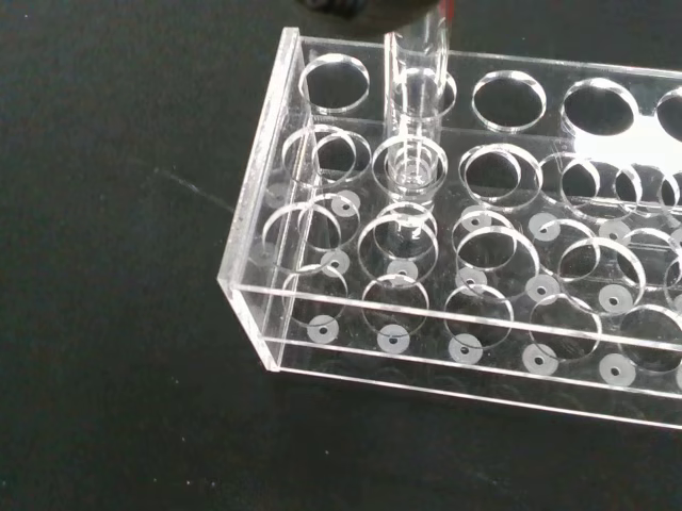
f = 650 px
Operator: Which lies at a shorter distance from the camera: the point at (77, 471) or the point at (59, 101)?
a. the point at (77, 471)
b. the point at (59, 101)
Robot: a. the point at (77, 471)
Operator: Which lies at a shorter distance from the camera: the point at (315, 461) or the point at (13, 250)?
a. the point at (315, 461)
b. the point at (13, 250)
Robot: a. the point at (315, 461)
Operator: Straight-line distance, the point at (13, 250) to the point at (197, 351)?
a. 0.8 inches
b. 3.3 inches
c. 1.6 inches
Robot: b. 3.3 inches
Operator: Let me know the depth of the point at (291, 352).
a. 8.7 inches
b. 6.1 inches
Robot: a. 8.7 inches
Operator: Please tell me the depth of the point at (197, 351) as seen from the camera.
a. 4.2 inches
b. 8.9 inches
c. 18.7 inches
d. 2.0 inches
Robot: b. 8.9 inches
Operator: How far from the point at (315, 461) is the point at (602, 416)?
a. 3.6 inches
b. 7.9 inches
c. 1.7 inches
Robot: a. 3.6 inches
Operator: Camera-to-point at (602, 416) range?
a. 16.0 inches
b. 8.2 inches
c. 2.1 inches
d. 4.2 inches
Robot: b. 8.2 inches
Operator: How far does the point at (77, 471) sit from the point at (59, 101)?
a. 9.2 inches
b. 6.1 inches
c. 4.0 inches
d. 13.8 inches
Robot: b. 6.1 inches
